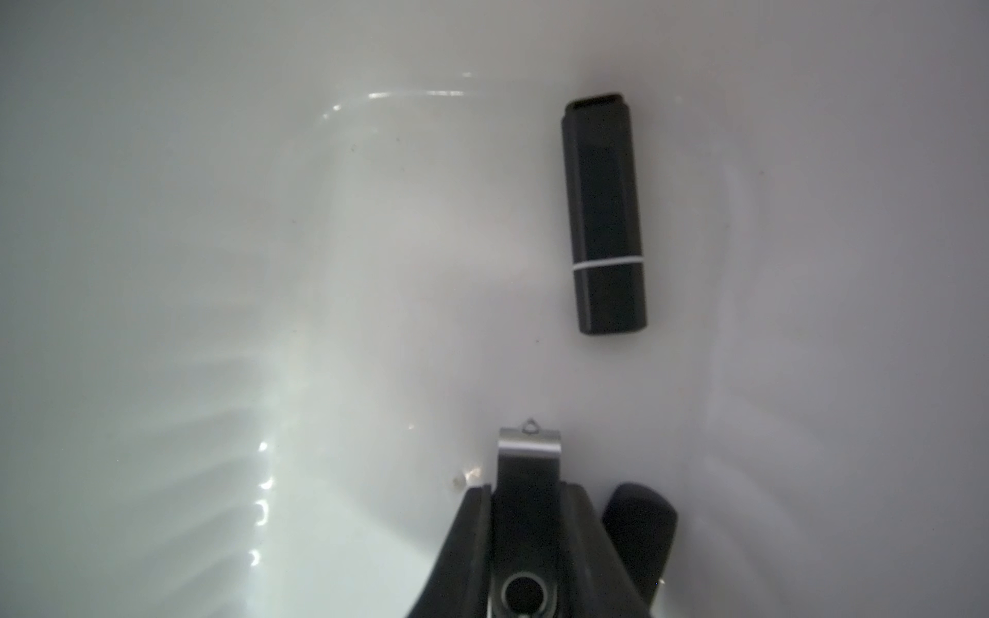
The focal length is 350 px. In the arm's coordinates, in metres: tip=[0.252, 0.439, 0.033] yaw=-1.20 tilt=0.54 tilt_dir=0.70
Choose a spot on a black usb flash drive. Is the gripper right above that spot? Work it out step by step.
Black usb flash drive: pixel (528, 454)
Going straight down, the gripper lands at: (526, 511)
Error right in the picture ≈ 0.002 m
Error up in the picture ≈ 0.015 m
Picture right, in the arm's axes = (cos(yaw), sin(yaw)) = (cos(-1.20), sin(-1.20)) = (0.362, -0.932)
Picture up, in the arm's axes = (-sin(yaw), cos(yaw)) = (0.932, 0.362)
Move = error right × picture right + error up × picture up = 0.002 × (0.362, -0.932) + 0.015 × (0.932, 0.362) = (0.015, 0.004) m
Target = tip + move = (0.252, 0.439) + (0.015, 0.004) = (0.267, 0.443) m
Length of the move = √(0.015² + 0.004²) = 0.016 m
Lined up (within 0.02 m)? 0.016 < 0.02, so yes
